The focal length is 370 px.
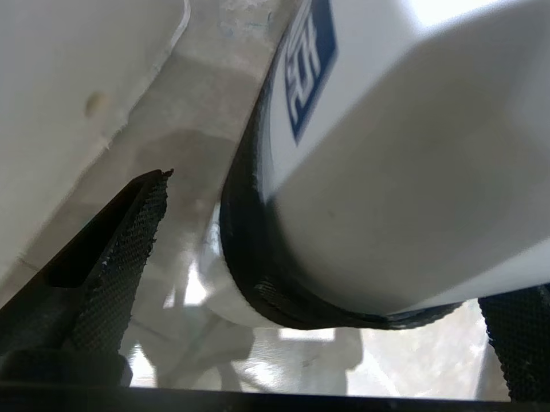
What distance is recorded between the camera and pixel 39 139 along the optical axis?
0.626 feet

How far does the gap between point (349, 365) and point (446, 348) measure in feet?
0.218

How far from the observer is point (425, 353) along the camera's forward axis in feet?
0.792

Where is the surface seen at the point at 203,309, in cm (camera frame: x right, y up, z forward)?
(-4.7, -6.7, 23.8)

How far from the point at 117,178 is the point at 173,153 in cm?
4.1

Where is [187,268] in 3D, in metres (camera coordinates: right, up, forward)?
(-0.058, -0.042, 0.243)

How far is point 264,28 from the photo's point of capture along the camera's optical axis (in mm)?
311

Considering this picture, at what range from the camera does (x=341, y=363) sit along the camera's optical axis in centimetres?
24.0

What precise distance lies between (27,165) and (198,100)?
0.128 m

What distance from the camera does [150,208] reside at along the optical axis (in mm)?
105

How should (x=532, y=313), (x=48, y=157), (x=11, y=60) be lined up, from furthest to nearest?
(x=48, y=157), (x=11, y=60), (x=532, y=313)

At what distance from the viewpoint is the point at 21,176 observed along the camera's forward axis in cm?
19.1

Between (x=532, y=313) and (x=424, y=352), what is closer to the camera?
(x=532, y=313)

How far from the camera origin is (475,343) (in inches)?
9.85

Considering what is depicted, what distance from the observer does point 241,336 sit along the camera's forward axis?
0.781 ft

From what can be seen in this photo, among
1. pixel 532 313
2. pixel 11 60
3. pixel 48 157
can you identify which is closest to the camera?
pixel 532 313

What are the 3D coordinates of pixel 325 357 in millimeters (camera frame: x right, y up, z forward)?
(33, -100, 241)

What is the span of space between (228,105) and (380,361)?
0.212 metres

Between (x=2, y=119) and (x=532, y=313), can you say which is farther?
(x=2, y=119)

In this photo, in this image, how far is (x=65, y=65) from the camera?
0.184 m

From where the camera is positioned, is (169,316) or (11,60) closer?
(11,60)

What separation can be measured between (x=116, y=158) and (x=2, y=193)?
7.9 cm

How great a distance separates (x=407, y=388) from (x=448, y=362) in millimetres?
34
